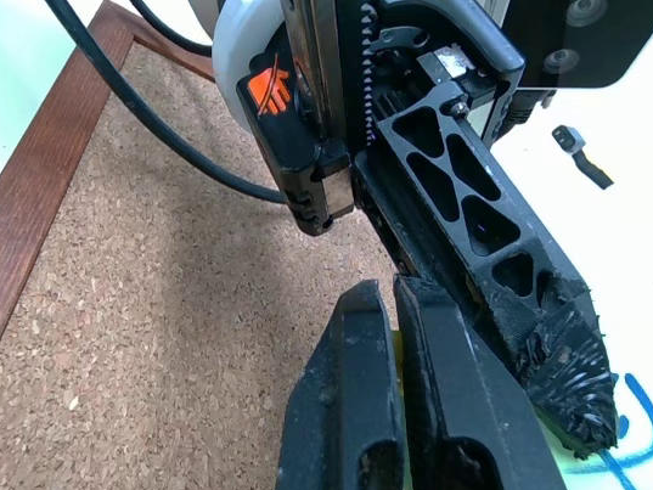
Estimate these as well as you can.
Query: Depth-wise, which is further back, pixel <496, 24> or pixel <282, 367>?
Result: pixel <282, 367>
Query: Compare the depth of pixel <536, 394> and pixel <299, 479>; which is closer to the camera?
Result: pixel <299, 479>
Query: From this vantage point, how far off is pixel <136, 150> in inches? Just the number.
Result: 7.1
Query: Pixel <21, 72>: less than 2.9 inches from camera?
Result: Nope.
